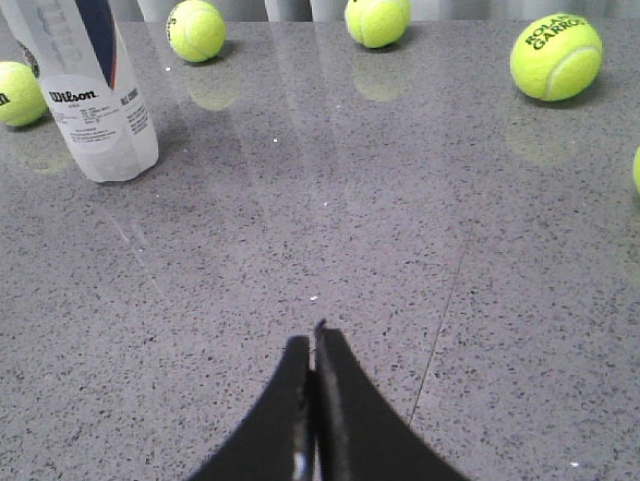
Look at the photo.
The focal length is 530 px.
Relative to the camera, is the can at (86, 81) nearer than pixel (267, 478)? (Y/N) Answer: N
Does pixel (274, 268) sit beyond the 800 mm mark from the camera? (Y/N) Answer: N
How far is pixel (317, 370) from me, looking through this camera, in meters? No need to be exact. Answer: approx. 0.10 m
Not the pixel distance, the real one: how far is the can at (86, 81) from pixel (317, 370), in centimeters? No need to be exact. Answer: approx. 37 cm
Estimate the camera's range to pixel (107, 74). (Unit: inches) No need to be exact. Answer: approx. 16 in
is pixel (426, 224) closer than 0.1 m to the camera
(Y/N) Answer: N
